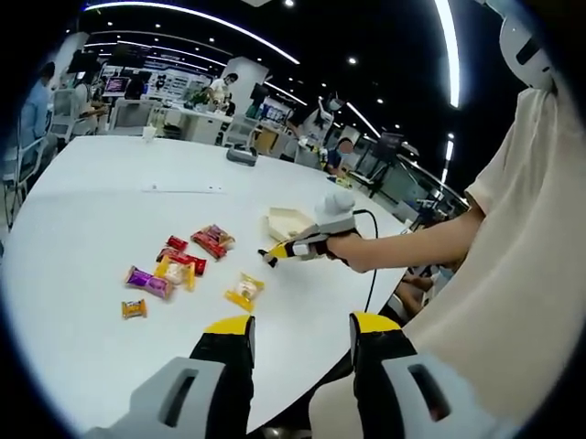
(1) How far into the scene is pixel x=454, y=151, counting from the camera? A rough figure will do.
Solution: 3272 mm.
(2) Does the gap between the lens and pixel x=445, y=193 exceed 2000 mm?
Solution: Yes.
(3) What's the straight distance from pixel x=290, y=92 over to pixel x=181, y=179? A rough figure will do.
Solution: 5868 mm.
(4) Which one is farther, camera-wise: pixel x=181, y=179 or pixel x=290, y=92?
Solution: Pixel x=290, y=92.
